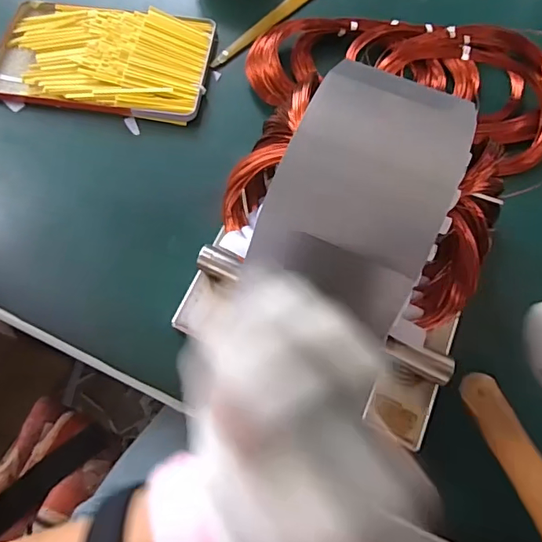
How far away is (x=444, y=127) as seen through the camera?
216 mm

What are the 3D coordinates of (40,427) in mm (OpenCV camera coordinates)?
(-256, 163, 581)

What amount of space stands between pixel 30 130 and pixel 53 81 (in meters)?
0.049

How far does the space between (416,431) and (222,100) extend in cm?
30.3

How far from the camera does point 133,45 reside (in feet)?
1.400

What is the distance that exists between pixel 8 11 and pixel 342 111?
43.1cm

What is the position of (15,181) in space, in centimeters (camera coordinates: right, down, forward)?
(-21.6, -7.8, 40.1)

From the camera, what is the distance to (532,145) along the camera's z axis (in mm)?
411

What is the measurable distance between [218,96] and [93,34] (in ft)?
0.447

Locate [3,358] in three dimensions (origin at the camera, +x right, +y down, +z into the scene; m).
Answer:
(-0.396, 0.118, 0.755)

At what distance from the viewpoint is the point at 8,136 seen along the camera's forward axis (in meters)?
0.415

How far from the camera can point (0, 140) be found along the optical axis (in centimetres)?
41.3

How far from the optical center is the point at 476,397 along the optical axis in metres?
0.303

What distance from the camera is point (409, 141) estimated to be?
21.2 centimetres

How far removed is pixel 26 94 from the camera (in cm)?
42.5

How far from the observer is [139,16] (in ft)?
1.444
